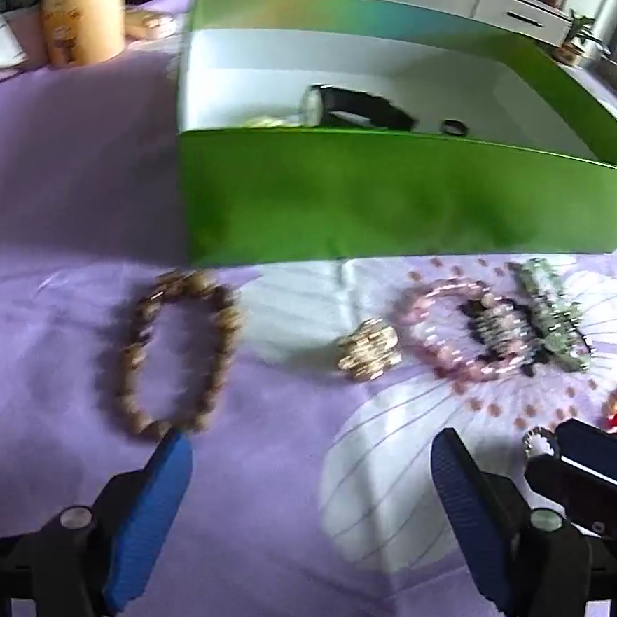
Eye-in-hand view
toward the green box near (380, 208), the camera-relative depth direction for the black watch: closer
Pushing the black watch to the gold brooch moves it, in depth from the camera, closer
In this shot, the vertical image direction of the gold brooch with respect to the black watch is down.
